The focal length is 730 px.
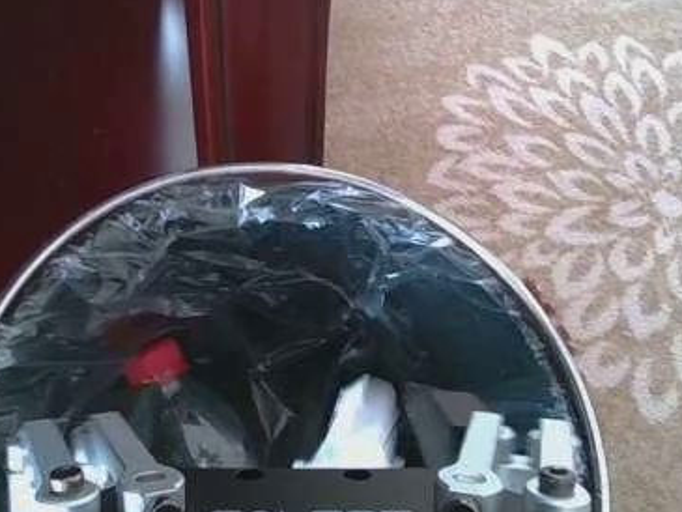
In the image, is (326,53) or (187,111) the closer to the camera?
(326,53)

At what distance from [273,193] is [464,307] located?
94 millimetres

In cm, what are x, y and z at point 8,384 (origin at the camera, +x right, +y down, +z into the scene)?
(-12.4, 4.8, 26.2)

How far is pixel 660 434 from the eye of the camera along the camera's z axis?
0.591 meters

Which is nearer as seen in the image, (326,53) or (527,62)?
(326,53)

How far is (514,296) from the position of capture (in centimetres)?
30.1

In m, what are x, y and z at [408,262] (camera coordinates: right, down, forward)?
(0.028, 0.003, 0.324)

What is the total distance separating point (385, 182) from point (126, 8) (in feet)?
0.928

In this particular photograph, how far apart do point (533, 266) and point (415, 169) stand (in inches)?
5.38

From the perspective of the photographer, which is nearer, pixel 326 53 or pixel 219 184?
pixel 219 184

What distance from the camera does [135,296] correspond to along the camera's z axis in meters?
0.320

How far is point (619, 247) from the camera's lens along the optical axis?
685 mm

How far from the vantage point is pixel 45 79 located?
57.3 cm

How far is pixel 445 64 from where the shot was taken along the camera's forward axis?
30.75 inches

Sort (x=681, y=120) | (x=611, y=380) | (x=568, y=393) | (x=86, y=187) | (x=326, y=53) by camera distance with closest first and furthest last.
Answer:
(x=568, y=393), (x=326, y=53), (x=86, y=187), (x=611, y=380), (x=681, y=120)

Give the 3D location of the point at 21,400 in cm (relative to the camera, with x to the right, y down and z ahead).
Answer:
(-12.1, 5.5, 26.7)

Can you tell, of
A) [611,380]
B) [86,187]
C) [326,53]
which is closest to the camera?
[326,53]

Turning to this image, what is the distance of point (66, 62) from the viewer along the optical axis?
0.586 metres

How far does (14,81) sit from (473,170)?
419mm

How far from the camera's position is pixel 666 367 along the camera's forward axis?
2.048 feet

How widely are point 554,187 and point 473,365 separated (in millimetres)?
429

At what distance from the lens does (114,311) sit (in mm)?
314

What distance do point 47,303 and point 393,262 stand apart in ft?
0.485
